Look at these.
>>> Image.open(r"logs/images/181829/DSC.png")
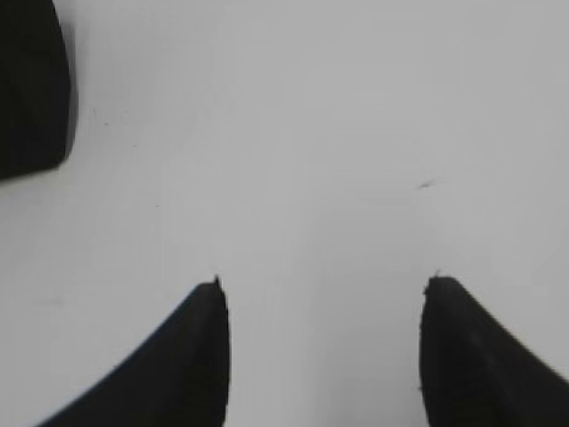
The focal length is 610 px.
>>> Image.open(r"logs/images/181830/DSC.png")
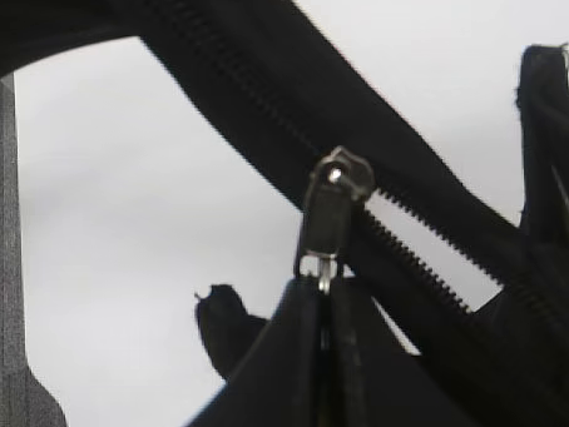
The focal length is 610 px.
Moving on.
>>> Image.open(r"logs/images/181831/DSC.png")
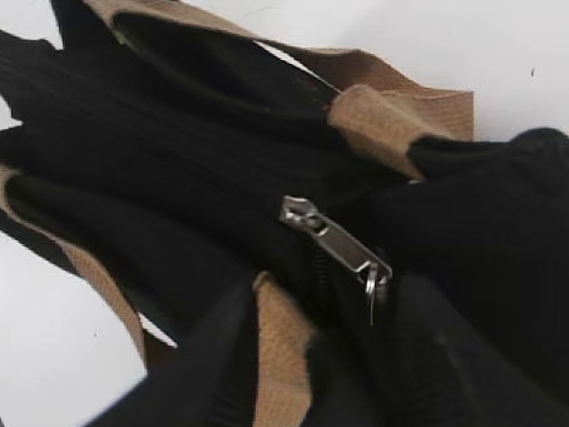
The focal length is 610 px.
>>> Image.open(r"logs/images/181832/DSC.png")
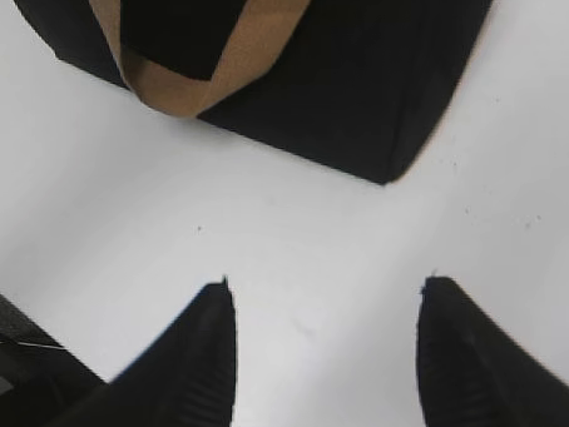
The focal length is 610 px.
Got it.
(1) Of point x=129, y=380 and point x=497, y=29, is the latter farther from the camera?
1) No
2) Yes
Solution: 2
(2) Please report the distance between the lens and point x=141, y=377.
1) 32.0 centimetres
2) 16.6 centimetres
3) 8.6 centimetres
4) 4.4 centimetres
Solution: 3
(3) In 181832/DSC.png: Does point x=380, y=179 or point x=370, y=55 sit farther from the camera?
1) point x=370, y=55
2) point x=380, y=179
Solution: 2
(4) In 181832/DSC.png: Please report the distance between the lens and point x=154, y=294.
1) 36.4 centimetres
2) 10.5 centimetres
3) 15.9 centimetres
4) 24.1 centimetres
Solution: 1
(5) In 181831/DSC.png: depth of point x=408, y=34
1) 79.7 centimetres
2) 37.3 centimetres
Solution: 2
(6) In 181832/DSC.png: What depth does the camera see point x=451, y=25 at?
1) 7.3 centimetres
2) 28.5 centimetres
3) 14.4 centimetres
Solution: 2
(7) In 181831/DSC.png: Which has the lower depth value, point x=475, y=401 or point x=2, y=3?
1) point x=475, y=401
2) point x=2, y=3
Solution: 1
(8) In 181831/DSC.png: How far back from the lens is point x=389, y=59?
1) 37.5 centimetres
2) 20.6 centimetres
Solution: 1
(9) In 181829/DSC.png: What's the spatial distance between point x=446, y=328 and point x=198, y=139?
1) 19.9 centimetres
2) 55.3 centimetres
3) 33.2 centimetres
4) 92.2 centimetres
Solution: 3
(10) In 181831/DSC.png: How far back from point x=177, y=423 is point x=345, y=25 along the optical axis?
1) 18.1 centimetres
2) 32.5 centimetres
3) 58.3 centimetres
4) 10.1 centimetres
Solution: 2
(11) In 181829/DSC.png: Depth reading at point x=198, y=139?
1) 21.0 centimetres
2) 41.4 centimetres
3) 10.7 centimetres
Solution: 2
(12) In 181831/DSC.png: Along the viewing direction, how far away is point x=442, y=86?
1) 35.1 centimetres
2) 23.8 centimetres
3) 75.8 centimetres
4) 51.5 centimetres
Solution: 1
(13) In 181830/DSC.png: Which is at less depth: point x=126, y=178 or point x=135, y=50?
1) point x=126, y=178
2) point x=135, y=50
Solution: 1
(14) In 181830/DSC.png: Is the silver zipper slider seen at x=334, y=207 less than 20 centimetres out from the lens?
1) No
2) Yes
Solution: 2
